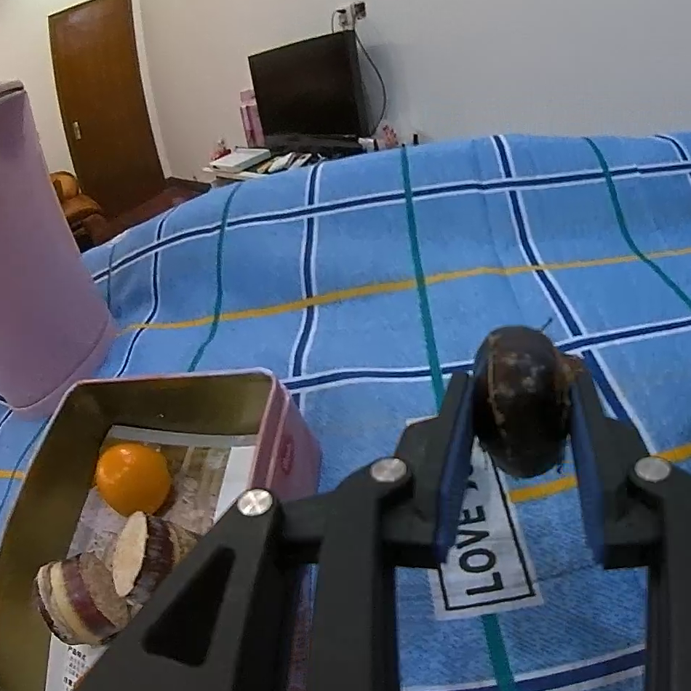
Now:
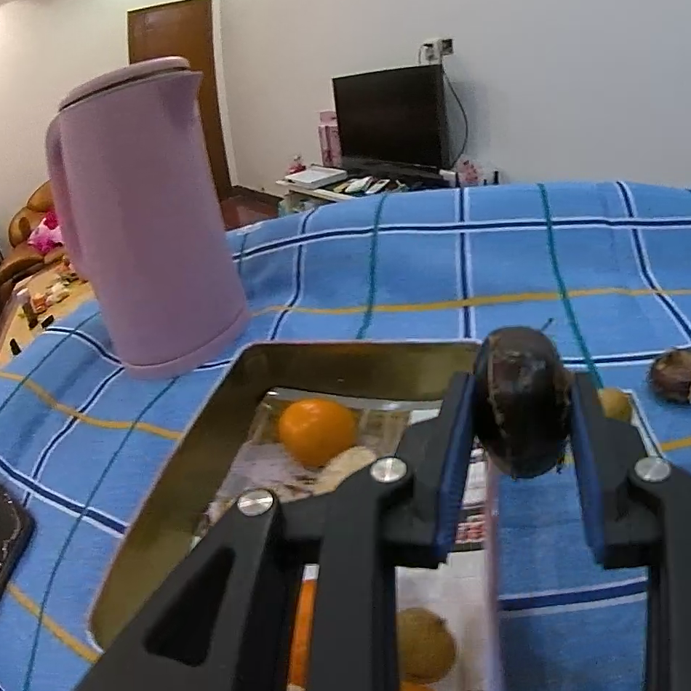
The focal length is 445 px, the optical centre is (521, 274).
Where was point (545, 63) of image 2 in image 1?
[460, 18]
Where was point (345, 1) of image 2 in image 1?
out of view
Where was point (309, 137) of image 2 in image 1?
[232, 119]
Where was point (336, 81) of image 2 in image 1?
[251, 58]
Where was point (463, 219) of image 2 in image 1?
[313, 201]
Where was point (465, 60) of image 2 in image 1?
[379, 22]
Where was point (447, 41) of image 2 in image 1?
[360, 4]
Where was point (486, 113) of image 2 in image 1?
[403, 75]
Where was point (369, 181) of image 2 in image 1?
[291, 157]
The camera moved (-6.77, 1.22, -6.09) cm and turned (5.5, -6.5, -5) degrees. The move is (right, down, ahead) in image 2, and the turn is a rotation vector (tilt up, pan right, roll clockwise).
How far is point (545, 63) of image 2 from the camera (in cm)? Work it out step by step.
In image 1: (460, 18)
Lens distortion: too large to triangulate
Depth ≈ 148.5 cm
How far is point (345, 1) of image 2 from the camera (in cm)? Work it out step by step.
In image 1: out of view, so can't triangulate
Depth ≈ 193.7 cm
